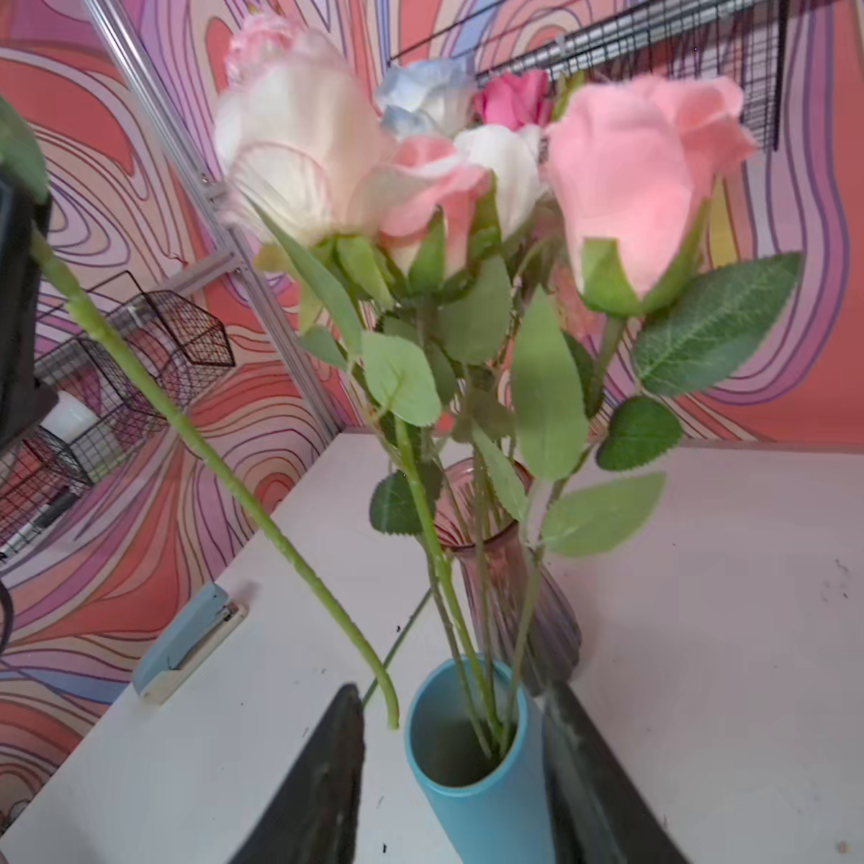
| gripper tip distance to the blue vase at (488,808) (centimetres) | 19.3 |
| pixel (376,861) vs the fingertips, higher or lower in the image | lower |
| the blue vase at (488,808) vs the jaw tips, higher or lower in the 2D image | lower |
